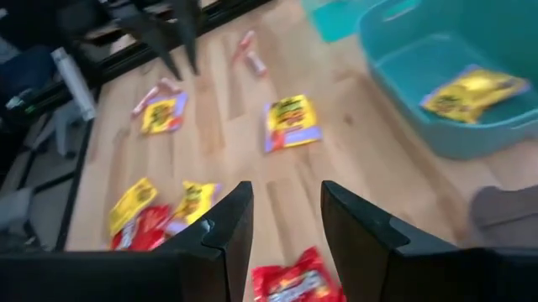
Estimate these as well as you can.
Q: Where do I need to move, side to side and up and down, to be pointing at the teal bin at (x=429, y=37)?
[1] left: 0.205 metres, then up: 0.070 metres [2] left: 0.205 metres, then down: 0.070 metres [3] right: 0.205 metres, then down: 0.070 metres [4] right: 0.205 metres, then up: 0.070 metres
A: [4]
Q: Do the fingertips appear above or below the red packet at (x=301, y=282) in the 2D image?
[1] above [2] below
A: [1]
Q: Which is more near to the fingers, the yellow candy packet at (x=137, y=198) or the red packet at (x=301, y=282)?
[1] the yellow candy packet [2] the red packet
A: [2]
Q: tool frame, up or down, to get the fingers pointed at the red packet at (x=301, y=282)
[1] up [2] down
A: [2]
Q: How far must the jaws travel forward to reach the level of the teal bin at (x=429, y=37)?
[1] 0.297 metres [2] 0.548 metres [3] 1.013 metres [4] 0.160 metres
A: [1]
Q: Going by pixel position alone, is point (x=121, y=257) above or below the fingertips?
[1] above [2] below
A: [2]
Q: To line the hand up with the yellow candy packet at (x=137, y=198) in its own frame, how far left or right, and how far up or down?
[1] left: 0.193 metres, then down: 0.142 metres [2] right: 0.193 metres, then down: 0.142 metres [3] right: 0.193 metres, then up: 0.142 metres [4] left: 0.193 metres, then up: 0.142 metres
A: [1]
